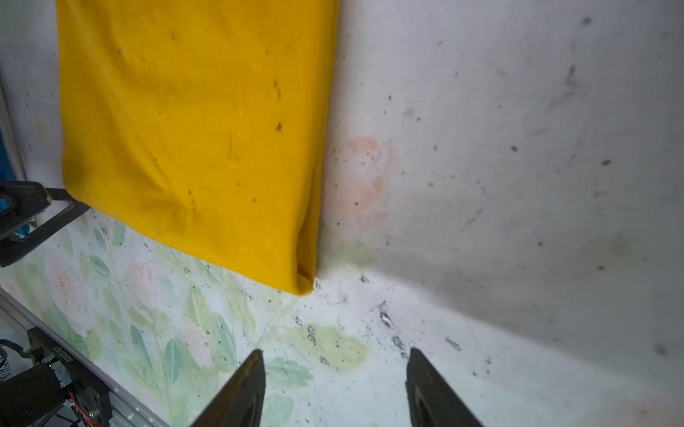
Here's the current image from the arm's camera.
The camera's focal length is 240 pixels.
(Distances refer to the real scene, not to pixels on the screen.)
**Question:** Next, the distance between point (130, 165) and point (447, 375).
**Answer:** Best guess: 9.1 inches.

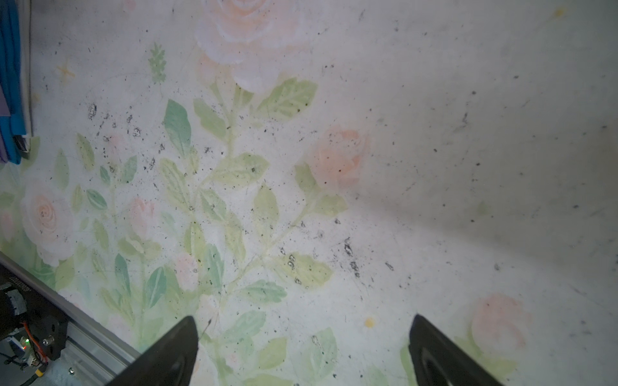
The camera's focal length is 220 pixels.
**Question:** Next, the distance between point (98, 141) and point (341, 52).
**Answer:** Best guess: 10.9 inches.

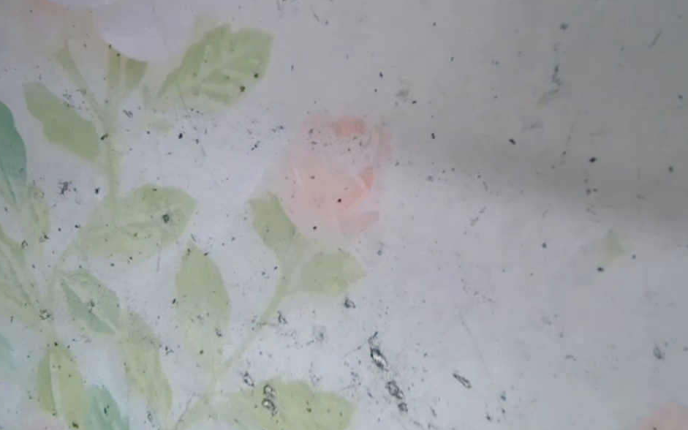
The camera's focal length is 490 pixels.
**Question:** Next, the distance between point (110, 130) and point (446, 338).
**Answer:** Best guess: 6.4 inches.

